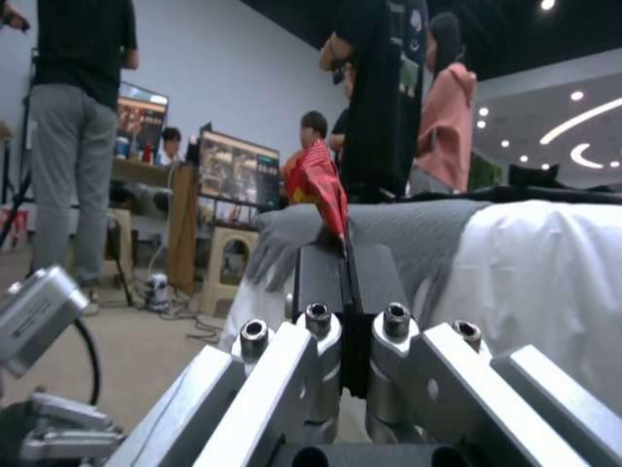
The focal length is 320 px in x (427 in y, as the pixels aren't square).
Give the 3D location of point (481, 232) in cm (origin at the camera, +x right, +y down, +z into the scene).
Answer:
(19.2, -0.1, 35.7)

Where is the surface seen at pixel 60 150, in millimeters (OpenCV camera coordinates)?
(-1090, -269, 1350)

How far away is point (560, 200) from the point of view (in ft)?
1.220

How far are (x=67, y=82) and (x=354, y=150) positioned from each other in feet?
4.158

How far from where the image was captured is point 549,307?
0.293 m

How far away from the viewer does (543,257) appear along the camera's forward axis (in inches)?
12.02

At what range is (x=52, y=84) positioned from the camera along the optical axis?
131.8 centimetres

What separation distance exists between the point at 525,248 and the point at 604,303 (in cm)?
7.0

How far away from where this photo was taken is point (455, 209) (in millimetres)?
395

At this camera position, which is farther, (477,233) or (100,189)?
(100,189)

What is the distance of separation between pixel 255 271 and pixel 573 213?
498 millimetres

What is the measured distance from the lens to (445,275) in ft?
1.224

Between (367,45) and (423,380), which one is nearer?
(423,380)

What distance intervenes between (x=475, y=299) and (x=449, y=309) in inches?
1.22

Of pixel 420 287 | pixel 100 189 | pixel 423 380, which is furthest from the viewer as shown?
pixel 100 189

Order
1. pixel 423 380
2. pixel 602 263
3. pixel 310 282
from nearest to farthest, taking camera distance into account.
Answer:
pixel 423 380, pixel 310 282, pixel 602 263

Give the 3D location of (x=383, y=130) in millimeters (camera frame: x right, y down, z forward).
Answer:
(233, -253, 1031)

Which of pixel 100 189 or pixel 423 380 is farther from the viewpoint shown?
pixel 100 189

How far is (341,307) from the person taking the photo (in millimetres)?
101

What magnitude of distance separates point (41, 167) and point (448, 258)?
1636 mm

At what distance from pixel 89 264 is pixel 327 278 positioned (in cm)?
183.0

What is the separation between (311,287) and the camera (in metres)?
0.108

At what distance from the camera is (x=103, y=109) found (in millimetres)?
1448
